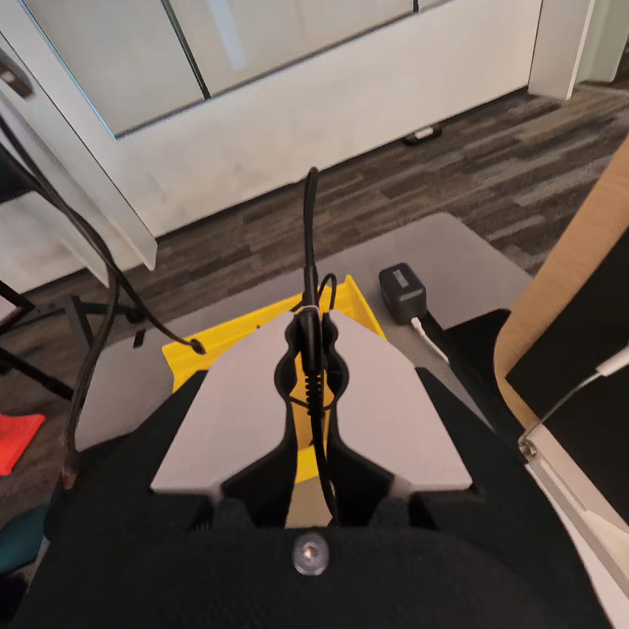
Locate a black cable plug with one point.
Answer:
[309, 329]

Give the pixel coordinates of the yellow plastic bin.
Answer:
[351, 302]

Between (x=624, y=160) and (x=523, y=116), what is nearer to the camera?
(x=624, y=160)

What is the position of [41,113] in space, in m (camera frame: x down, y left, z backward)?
(-1.165, 1.599, -1.948)

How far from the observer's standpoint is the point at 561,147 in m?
2.036

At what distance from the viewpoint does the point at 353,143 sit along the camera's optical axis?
265.7 cm

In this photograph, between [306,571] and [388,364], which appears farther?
[388,364]

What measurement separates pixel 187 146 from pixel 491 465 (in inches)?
110.60

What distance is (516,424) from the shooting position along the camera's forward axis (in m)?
0.337

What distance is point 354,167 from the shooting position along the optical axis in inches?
106.33

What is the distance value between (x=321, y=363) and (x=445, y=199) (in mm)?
2152

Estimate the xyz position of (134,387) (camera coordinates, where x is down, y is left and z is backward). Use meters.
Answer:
(0.130, 0.314, -0.549)

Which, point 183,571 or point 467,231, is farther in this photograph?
point 467,231

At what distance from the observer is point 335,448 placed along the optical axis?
0.232ft

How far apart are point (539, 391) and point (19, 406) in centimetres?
241.9

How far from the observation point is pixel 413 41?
7.740ft

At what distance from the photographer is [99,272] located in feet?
7.857

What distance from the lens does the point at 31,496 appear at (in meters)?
1.322

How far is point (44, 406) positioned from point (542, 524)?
2278 millimetres
